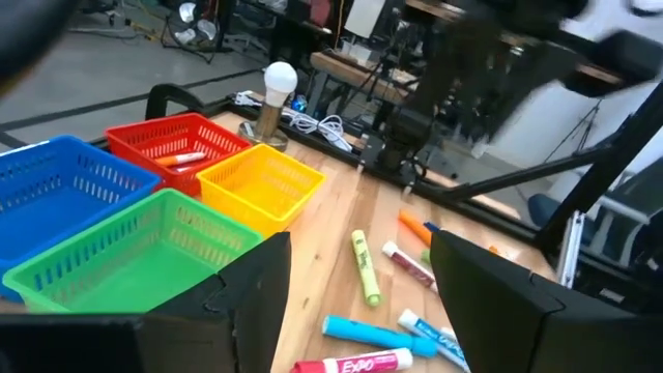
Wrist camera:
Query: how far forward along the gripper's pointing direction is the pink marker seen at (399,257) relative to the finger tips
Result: 310 millimeters from the fingertips.
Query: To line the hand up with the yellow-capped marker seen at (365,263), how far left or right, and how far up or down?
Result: Go 28 millimeters right and 175 millimeters down.
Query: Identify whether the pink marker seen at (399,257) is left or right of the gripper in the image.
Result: Right for the pink marker seen at (399,257).
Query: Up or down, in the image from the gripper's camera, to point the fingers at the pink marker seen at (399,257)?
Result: Nudge it down.
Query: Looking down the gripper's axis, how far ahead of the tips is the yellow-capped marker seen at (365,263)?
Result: Approximately 267 millimeters.
